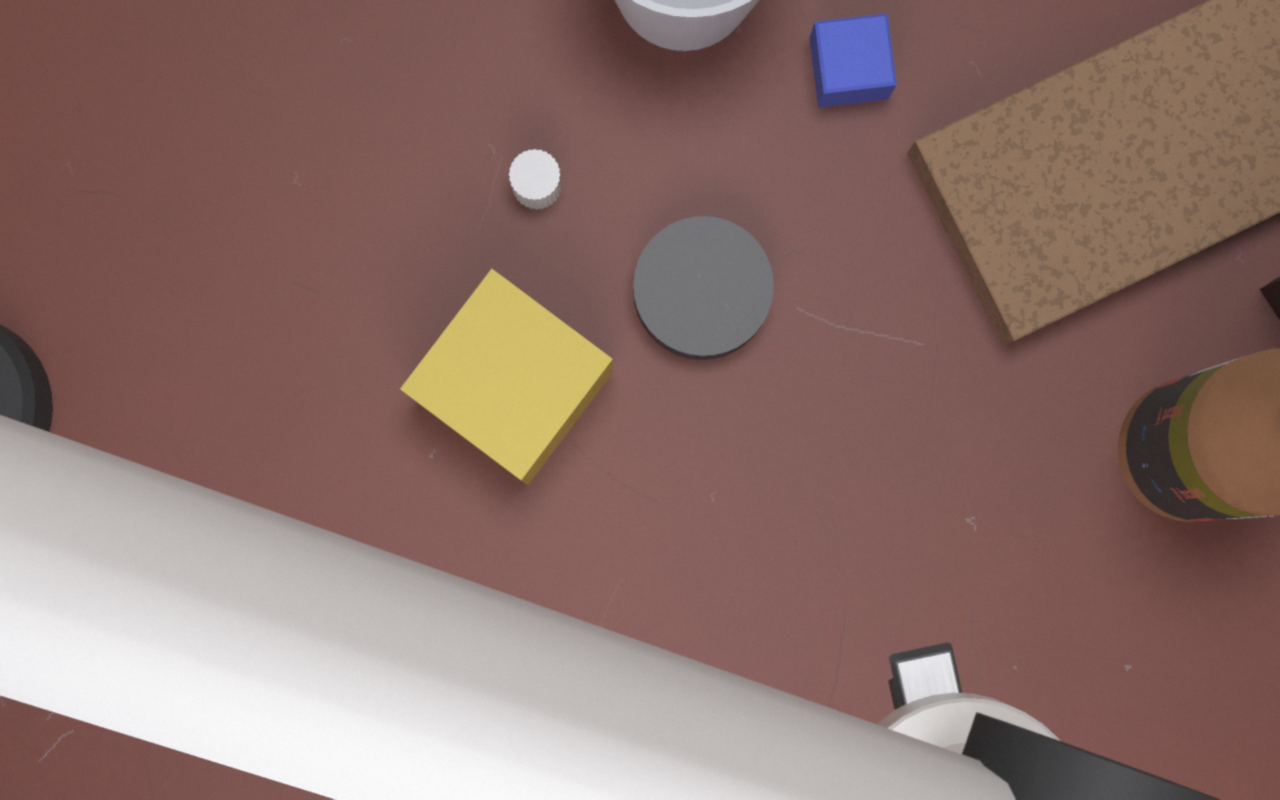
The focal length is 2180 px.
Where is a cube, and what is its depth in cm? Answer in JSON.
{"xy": [852, 60], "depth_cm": 88.9}
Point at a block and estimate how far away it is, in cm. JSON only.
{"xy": [509, 376], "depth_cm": 84.9}
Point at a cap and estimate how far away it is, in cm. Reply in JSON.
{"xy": [535, 179], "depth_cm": 89.0}
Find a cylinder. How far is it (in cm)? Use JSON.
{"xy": [702, 288], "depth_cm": 89.1}
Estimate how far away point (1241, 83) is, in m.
0.892
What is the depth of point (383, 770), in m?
0.388
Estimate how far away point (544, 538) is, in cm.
90.4
